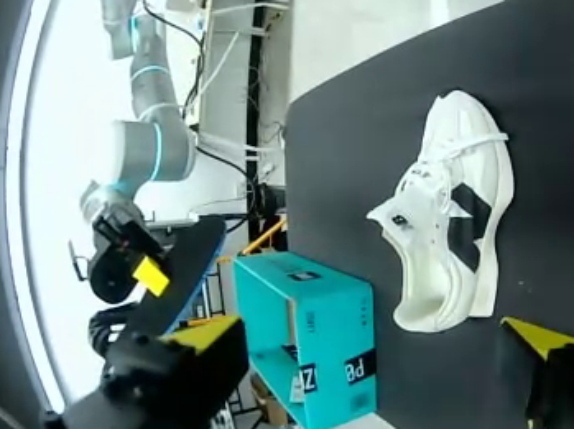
| pixel (328, 252) camera depth | 75.1 cm |
| distance camera to pixel (217, 280) | 334.5 cm |
| nearest pick (pixel (111, 286), pixel (512, 165)) | pixel (512, 165) |
| closer to camera (pixel (346, 380) vs pixel (453, 206)) | pixel (453, 206) |
| pixel (232, 428) depth from viewpoint | 310.3 cm |
